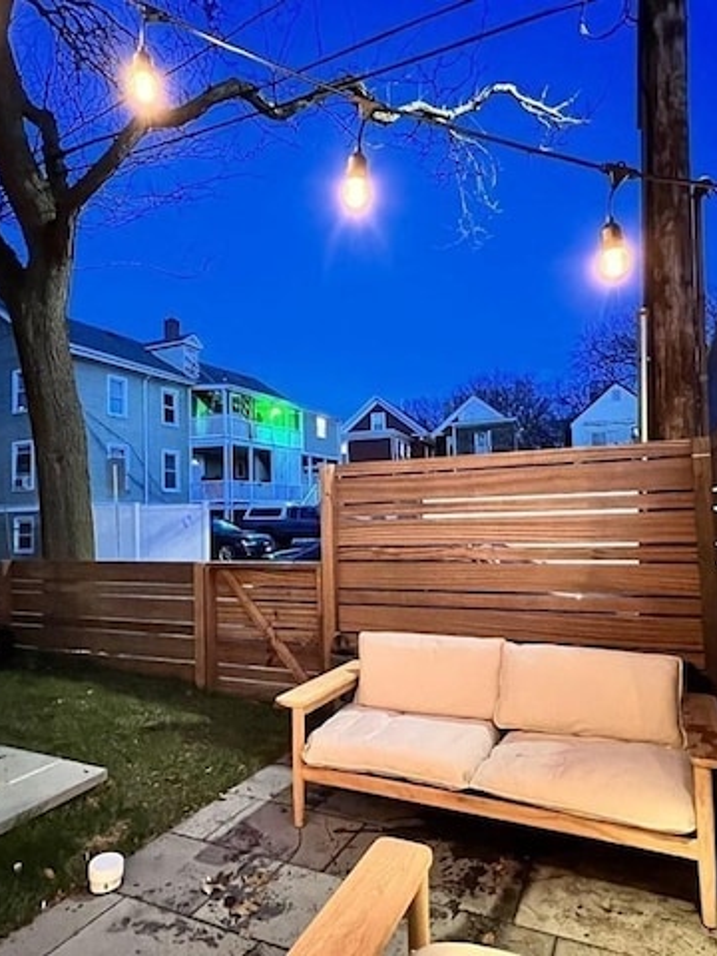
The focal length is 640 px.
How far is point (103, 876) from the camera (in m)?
2.38
